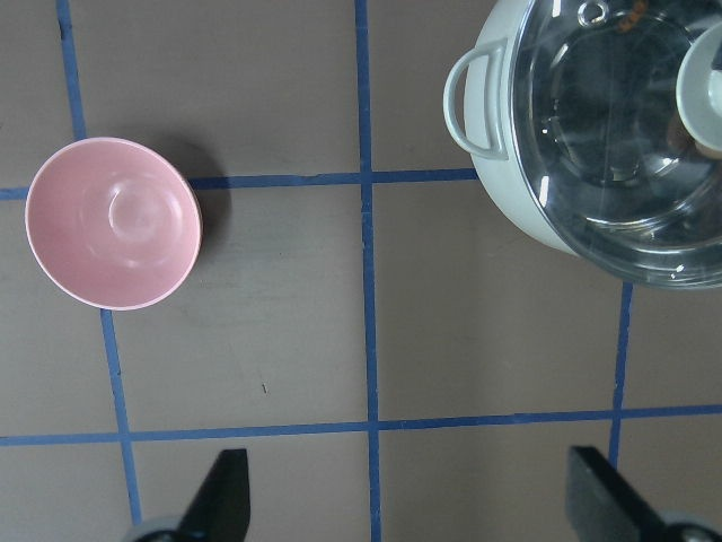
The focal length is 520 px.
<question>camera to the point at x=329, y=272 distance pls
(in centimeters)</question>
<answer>47.3 cm</answer>
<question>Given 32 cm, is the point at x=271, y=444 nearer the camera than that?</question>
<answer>no</answer>
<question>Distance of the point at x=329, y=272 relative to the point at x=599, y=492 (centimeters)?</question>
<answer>36.3 cm</answer>
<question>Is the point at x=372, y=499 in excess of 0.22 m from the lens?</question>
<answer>yes</answer>
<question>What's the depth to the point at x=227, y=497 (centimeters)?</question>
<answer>12.5 cm</answer>
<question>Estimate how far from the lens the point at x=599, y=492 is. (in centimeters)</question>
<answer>12.5 cm</answer>
